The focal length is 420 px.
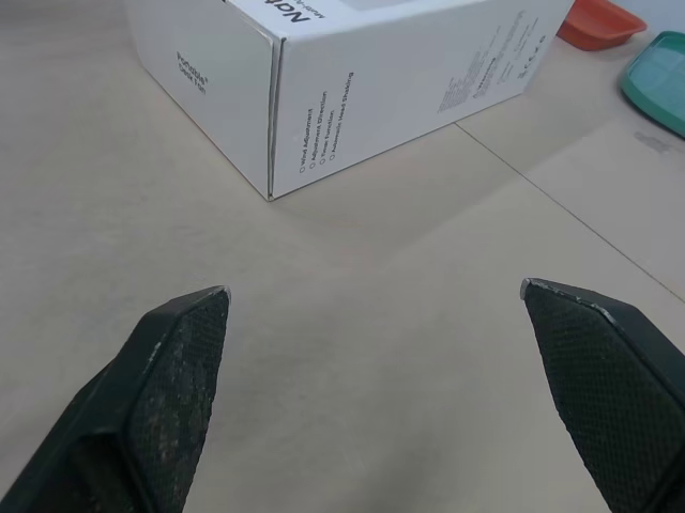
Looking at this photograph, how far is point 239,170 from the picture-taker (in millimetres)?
232

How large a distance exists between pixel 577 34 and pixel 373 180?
320 mm

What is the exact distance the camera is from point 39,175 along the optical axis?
0.206 m

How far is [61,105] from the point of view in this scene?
24.0cm

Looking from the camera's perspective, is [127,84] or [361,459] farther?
[127,84]

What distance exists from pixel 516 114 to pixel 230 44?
22.8 cm

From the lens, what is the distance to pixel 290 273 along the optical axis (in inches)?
7.79

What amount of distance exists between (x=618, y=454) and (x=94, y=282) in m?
0.183

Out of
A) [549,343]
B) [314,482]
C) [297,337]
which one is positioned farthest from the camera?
[297,337]

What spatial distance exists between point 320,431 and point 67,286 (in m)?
0.117

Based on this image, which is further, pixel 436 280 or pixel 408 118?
pixel 408 118

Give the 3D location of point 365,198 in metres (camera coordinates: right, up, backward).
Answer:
(0.013, 0.035, -0.238)

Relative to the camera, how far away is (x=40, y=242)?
183 mm

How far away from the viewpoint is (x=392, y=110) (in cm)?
23.6

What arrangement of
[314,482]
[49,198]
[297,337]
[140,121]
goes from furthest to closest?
[140,121] > [49,198] > [297,337] > [314,482]

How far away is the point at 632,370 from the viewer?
0.064 meters

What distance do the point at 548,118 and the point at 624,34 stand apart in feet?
0.619

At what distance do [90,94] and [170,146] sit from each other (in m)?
0.066

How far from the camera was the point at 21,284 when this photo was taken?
0.170 metres

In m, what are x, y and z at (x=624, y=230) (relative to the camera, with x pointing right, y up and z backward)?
(0.175, 0.019, -0.261)

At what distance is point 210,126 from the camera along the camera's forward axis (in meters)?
0.236

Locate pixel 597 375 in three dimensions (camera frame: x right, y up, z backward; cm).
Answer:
(4.4, -1.9, -7.2)
